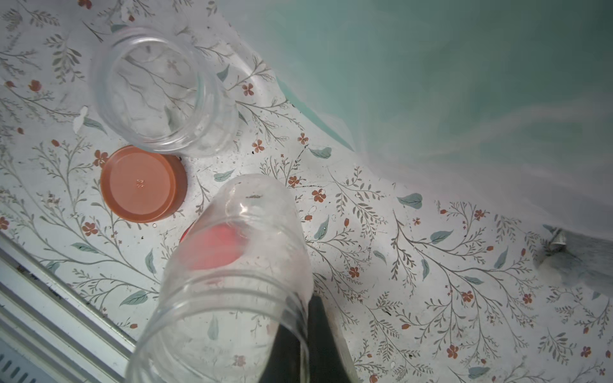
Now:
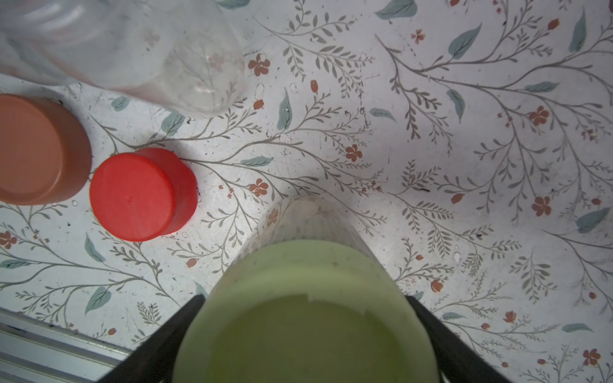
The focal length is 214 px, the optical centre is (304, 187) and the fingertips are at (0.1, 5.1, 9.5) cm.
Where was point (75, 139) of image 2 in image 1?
[180, 189]
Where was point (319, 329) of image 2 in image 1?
out of view
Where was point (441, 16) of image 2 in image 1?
[433, 216]
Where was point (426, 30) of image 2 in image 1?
[422, 220]
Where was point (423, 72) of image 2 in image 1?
[412, 242]
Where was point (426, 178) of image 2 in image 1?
[392, 306]
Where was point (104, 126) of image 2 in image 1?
[202, 186]
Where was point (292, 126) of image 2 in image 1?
[323, 240]
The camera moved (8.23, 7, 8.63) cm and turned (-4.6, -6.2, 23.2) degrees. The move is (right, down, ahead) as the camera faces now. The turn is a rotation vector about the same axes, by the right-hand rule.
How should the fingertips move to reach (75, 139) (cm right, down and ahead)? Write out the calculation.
In image 1: (180, 189)
Lens distortion: small
Without the rotation = (180, 189) rotated by (4.6, 6.2, -23.2) degrees = (216, 214)
Shift in x = 216 − 75 = 141 px
Pixels from centre = 216 − 304 = -88 px
Depth = (focal length × move right − pixels from centre × move ahead) ÷ shift = (214 × 8.23 − (-88) × 8.63) ÷ 141 = (1761.22 − (-759.44)) ÷ 141 = 2520.66 ÷ 141 = 17.9 cm
Right of the camera ≈ -19.2 cm
Down from the camera ≈ -3.7 cm
Offset = (right, down, depth) − fingertips = (-19.2, -3.7, 17.9) − (0.1, 5.1, 9.5) = (-19.3, -8.8, 8.4) cm
Between the fingers? no
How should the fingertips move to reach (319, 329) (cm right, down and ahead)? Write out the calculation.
In image 1: out of view, so can't triangulate
Estimated depth ≈ 7.4 cm
Right of the camera ≈ 0.5 cm
Down from the camera ≈ 4.6 cm
Offset = (right, down, depth) − fingertips = (0.5, 4.6, 7.4) − (0.1, 5.1, 9.5) = (0.4, -0.5, -2.1) cm
Between the fingers? maybe
